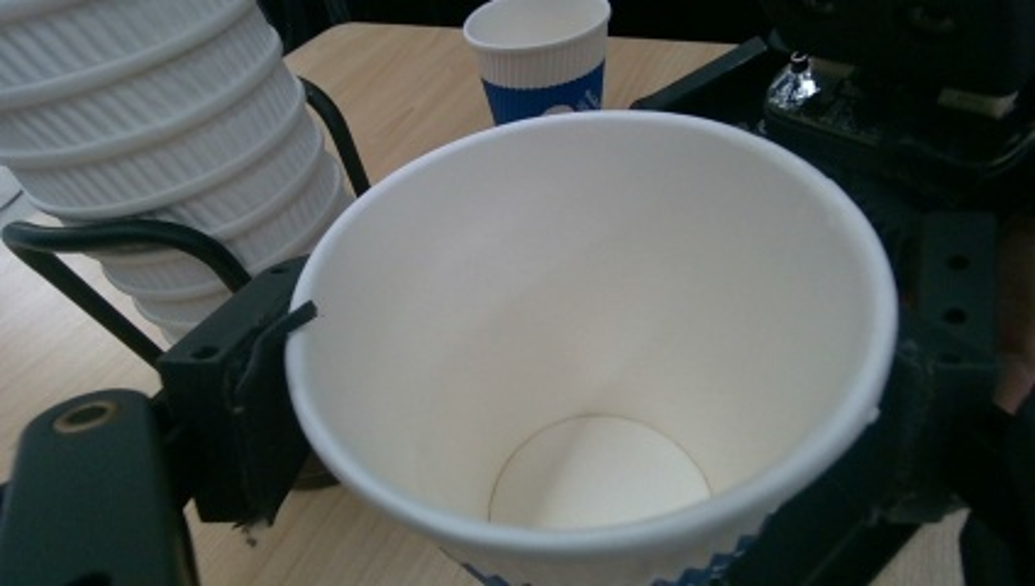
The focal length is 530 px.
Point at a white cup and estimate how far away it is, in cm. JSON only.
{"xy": [591, 352], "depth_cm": 12.7}
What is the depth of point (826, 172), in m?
0.119
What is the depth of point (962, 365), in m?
0.064
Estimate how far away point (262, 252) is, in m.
0.150
